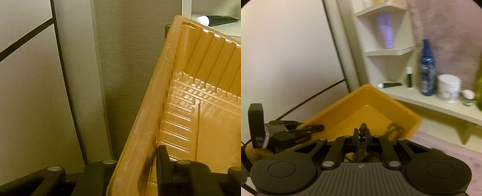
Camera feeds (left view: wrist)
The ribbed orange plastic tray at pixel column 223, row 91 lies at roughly 12.0 in from the camera.
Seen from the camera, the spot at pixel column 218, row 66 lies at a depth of 11.6 in.
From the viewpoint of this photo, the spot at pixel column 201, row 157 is 8.1 in away.
